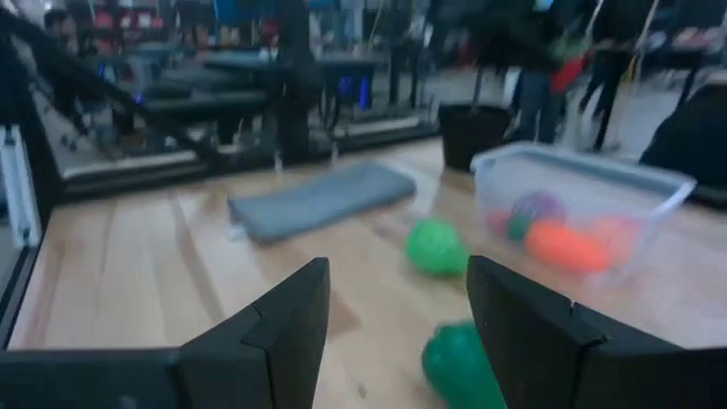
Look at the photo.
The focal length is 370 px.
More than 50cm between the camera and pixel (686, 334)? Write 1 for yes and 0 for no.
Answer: 0
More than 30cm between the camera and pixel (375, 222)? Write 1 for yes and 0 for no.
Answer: 1
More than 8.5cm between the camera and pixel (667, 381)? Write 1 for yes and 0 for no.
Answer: 0
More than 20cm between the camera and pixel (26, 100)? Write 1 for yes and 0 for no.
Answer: 1
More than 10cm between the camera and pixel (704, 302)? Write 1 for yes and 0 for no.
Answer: 1
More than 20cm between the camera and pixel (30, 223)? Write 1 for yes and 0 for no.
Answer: 1
